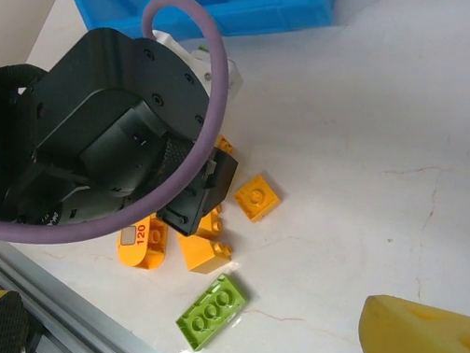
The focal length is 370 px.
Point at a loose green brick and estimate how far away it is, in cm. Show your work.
Location: (212, 310)
Edges: (186, 339), (238, 285)
Size in the image = sqrt((238 - 186)**2 + (339 - 285)**2) = 75 px
True size ~ 6.7 cm
Distance from the camera = focal length * true size / size in the image = 370 * 6.7 / 75 = 33.1 cm
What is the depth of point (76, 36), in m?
0.600
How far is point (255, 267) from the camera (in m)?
0.318
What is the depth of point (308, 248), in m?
0.299
